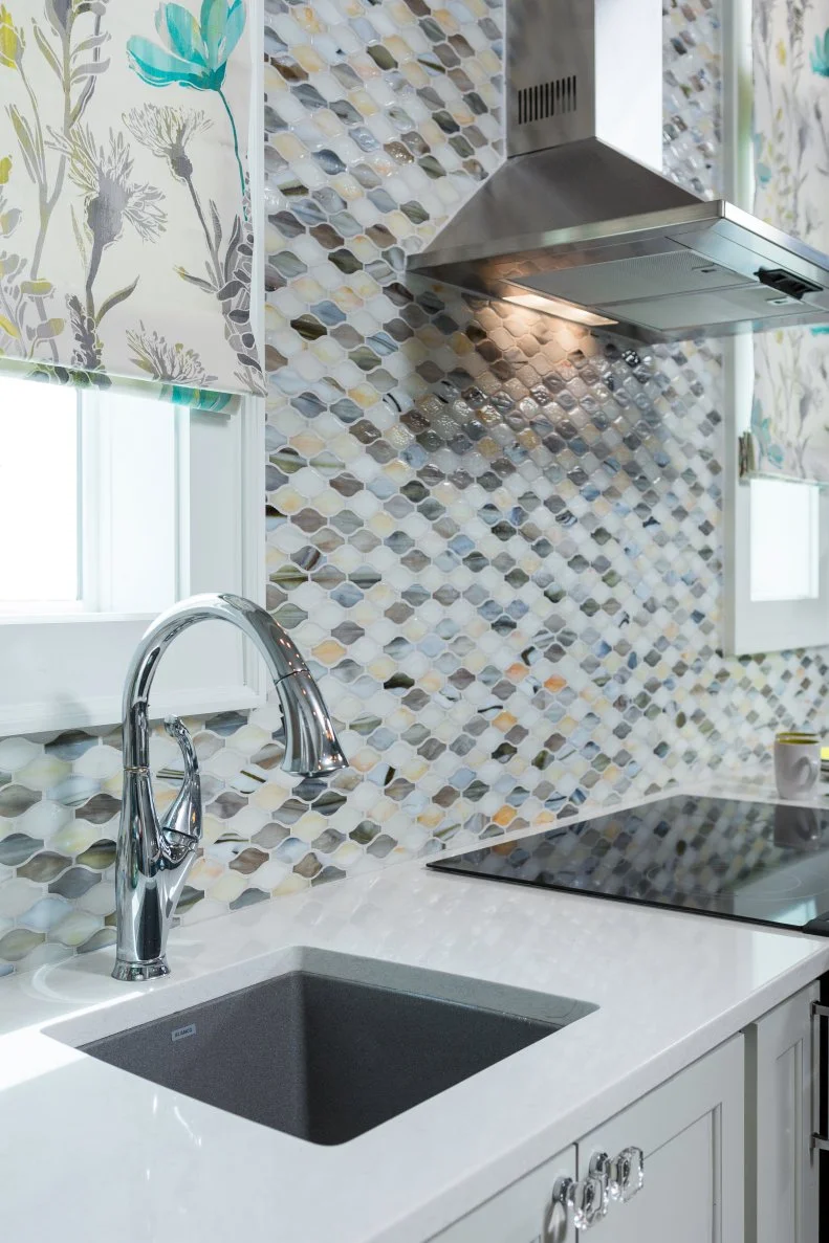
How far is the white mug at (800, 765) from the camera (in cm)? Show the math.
Opposite edges: (796, 732), (796, 799)
Actual size ≈ 11.9 cm
Size in pixels = 799 - 732 = 67 px
Focal length ≈ 1190 px
Depth = focal length · actual size / size in pixels = 1190 · 11.9 / 67 = 211.4 cm
